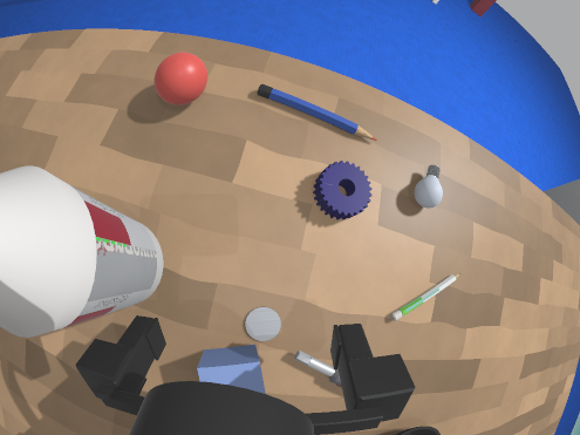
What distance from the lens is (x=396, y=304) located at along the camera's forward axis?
19.5 cm

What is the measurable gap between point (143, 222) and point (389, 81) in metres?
1.310

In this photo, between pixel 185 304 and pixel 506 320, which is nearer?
pixel 185 304

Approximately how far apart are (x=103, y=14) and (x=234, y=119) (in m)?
1.624

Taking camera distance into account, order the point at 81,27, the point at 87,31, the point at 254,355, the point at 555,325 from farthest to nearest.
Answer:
the point at 81,27
the point at 555,325
the point at 87,31
the point at 254,355

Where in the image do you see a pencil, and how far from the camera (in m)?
[423,298], 0.193 m

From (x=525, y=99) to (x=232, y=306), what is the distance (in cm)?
280.4

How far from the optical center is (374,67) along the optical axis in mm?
1119

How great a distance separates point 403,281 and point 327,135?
0.451 feet

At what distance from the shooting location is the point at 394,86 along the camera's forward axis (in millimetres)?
1119

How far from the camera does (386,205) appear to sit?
0.687ft

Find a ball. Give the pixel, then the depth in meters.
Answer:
(181, 79), 0.156 meters

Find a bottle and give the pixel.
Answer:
(62, 255)

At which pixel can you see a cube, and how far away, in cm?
(232, 367), 13.0 cm

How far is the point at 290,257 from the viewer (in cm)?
18.6

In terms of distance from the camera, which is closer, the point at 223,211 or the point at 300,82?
the point at 223,211

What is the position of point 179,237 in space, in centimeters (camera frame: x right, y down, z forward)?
(-7.7, 1.4, 17.3)

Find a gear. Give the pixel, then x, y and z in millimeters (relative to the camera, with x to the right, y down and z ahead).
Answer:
(348, 183), at (44, -26, 194)

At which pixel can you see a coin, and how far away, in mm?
(263, 324), 171 mm

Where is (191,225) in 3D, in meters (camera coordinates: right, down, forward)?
(-0.069, 0.006, 0.176)

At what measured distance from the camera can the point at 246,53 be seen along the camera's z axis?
213mm

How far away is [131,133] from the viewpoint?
17.9cm

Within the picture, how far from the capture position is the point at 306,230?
0.629 feet
